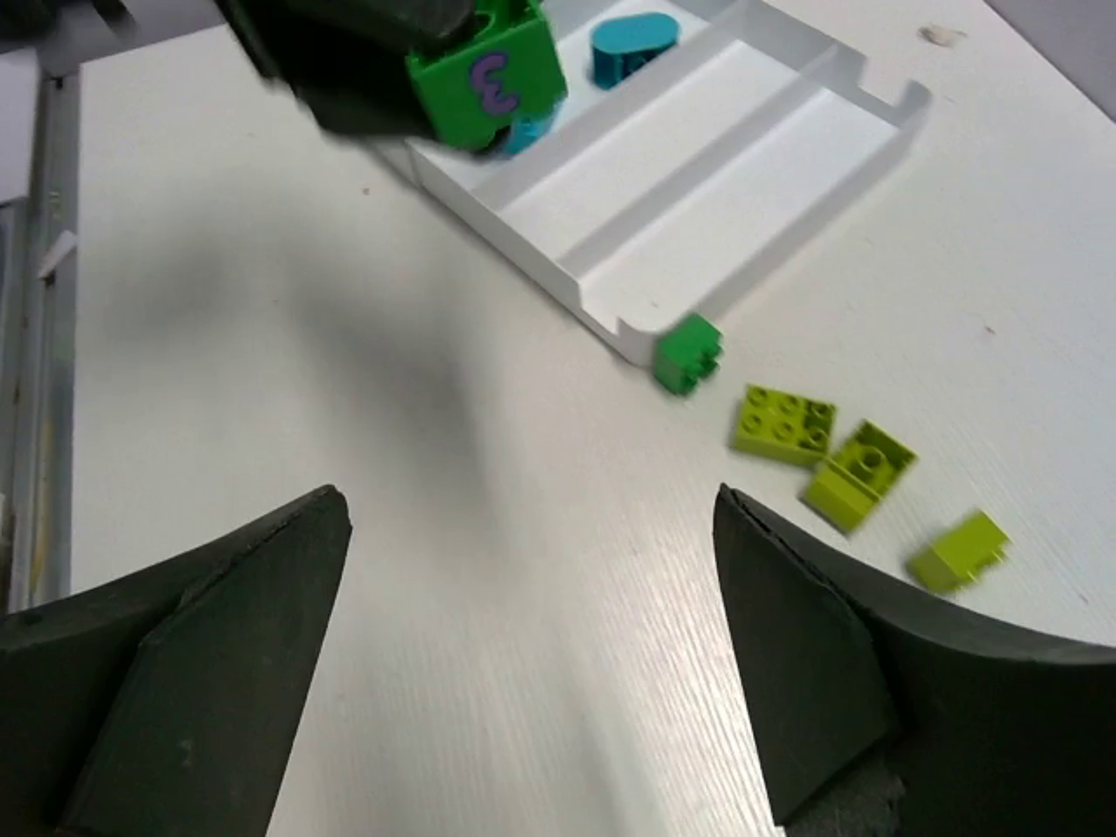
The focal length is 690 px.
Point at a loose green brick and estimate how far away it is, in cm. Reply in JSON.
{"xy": [691, 354], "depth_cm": 36.0}
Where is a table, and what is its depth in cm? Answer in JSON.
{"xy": [349, 400], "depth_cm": 40.3}
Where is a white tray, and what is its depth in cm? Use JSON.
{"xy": [750, 166], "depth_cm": 45.5}
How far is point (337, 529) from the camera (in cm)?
14.5
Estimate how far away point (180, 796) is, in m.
0.085
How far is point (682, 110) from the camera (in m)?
0.484
